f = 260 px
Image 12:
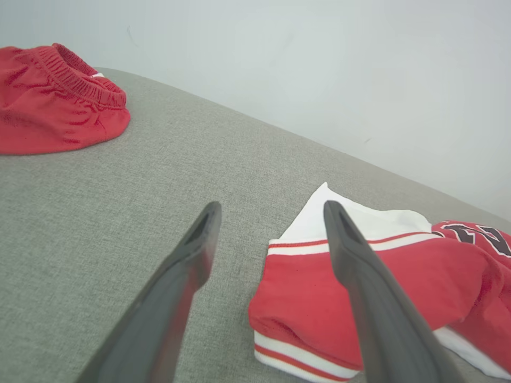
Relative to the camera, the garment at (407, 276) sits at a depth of 18.2 cm.
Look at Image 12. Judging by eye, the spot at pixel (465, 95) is 55.9 cm from the camera.
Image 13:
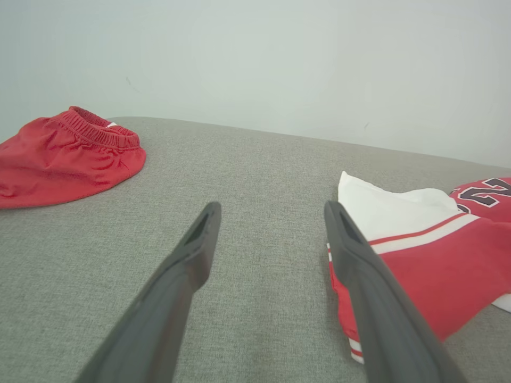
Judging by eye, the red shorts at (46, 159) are 26.7 cm from the camera.
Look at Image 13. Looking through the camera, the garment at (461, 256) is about 20.5 cm away.
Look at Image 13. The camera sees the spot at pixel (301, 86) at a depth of 62.6 cm.
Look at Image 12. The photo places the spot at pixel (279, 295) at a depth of 17.2 cm.
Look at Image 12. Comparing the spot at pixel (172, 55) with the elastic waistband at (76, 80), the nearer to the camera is the elastic waistband at (76, 80).
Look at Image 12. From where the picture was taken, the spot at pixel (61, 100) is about 24.3 cm away.
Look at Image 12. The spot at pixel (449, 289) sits 17.6 cm from the camera.
